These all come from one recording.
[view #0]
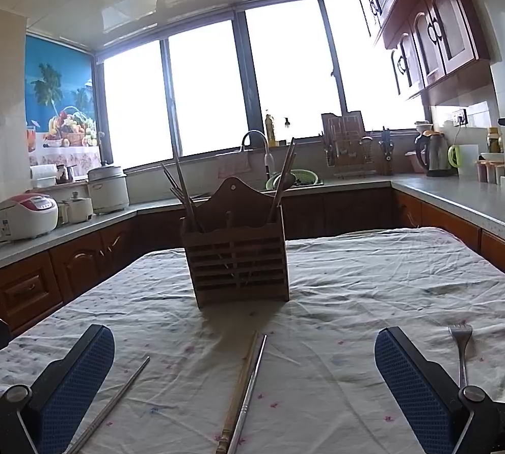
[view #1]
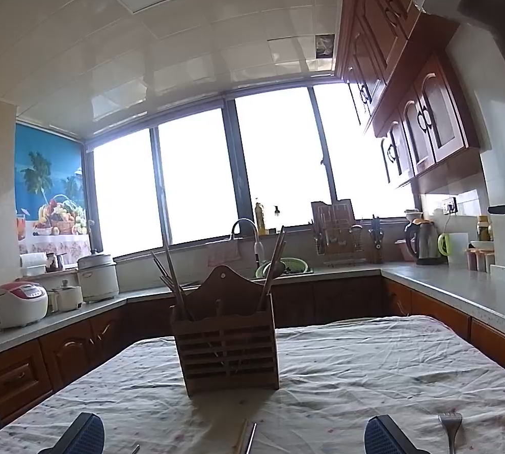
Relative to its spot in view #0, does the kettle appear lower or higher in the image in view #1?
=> lower
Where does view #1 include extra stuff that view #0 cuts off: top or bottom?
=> top
